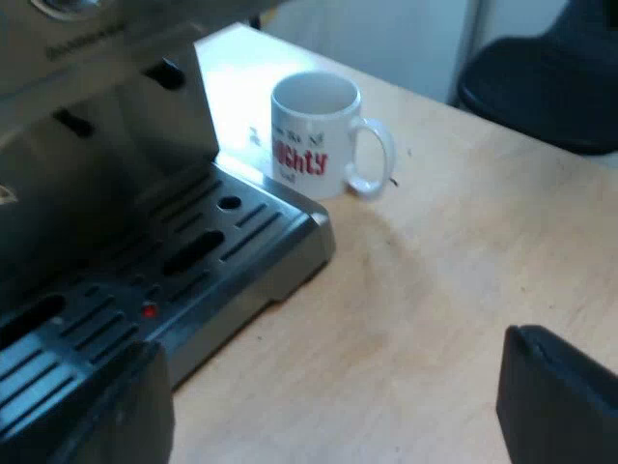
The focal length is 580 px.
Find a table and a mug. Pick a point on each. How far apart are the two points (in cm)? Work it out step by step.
Table: at (435, 290), depth ≈ 47.8 cm
Mug: at (314, 135), depth ≈ 49.6 cm
Gap in the image plane ≈ 16.3 cm
Depth gap = 49.6 − 47.8 = 1.8 cm
Total distance = √(gap in the image plane² + depth gap²) = √(16.3² + 1.8²) = 16.4 cm
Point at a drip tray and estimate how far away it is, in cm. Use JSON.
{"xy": [193, 251], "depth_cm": 42.5}
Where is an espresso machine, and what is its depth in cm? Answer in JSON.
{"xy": [106, 145], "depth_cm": 40.6}
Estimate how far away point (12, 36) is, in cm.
21.6
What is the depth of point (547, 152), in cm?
62.3
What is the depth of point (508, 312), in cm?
46.5
